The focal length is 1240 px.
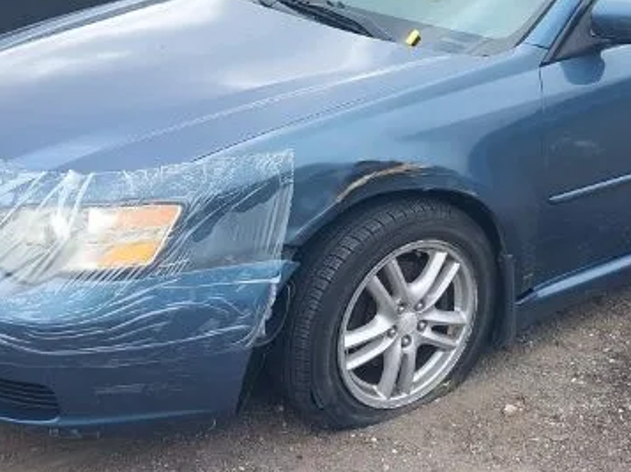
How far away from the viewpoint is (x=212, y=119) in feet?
11.0

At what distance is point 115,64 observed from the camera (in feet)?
12.4

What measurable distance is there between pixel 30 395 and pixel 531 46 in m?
1.72

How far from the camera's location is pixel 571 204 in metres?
3.79

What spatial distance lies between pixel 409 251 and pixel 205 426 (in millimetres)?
723

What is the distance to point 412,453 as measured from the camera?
351cm

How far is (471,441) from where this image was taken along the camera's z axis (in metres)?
3.56

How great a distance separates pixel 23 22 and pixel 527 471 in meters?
5.01

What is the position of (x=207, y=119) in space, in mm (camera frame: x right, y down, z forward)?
(-286, -313, 3359)

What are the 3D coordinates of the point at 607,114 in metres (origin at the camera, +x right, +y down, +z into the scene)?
(0.90, -0.38, 3.77)

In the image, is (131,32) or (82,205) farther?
(131,32)

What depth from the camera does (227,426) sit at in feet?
11.9

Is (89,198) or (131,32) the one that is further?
(131,32)

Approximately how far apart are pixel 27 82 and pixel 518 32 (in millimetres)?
1471

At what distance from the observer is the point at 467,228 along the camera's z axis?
3552mm

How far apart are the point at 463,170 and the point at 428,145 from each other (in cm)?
13

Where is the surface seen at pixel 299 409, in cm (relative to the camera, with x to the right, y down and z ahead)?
(-4, 47, 348)

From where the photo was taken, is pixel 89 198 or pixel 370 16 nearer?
pixel 89 198

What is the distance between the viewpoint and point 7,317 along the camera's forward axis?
3.09m

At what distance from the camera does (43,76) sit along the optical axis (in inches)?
148

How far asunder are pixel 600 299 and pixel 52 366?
209cm
